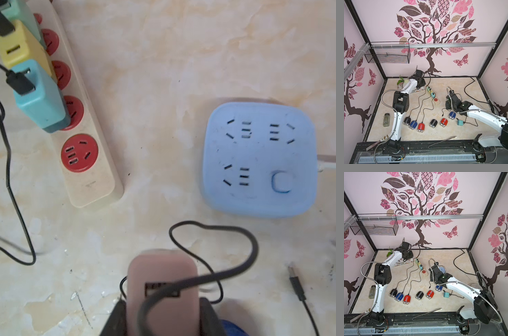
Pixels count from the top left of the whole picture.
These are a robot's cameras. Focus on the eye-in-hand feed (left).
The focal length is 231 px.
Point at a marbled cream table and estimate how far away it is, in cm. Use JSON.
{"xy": [199, 55], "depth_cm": 27.6}
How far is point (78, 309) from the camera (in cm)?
22.0
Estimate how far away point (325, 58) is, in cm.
26.1
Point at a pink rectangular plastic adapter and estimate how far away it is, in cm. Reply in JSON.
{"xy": [163, 269], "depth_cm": 8.3}
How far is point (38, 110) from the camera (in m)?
0.192
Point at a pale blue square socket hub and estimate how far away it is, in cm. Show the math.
Pixel: (258, 159)
Edges: (202, 154), (318, 164)
Size in the image = sqrt((318 - 202)^2 + (164 - 154)^2) = 116 px
True size: about 10.1 cm
Depth = focal length * true size / size in the image = 231 * 10.1 / 116 = 20.1 cm
